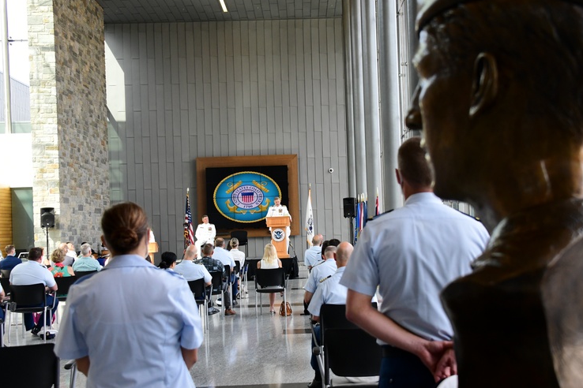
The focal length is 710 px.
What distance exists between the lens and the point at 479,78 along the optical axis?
99 centimetres

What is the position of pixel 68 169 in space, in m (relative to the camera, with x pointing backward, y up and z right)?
(-18.33, 0.61, -5.70)

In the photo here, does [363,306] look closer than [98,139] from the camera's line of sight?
Yes

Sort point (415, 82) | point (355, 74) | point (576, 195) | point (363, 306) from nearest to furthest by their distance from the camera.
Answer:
1. point (576, 195)
2. point (363, 306)
3. point (415, 82)
4. point (355, 74)

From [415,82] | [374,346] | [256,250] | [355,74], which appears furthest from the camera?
[256,250]

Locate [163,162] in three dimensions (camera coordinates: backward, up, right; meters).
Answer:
(-23.24, 1.02, -4.15)

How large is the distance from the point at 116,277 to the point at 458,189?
1735mm

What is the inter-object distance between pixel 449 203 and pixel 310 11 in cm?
1498

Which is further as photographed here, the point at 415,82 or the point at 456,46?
the point at 415,82

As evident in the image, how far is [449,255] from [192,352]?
1.04m

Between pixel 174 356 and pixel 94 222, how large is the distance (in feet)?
61.2

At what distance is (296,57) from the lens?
76.4ft

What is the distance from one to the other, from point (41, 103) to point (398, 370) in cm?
1695

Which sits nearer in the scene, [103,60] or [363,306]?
[363,306]

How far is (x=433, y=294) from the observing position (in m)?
2.14

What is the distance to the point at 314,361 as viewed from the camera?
5.87m

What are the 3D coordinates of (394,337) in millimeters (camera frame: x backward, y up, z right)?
(-2064, -423, 304)

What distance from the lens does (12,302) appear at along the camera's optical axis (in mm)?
9046

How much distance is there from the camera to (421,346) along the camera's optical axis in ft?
6.43

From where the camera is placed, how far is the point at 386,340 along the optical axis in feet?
6.85

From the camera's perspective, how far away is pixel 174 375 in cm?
251

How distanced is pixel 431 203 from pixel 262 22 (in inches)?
867

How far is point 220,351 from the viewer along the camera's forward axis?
7858 millimetres
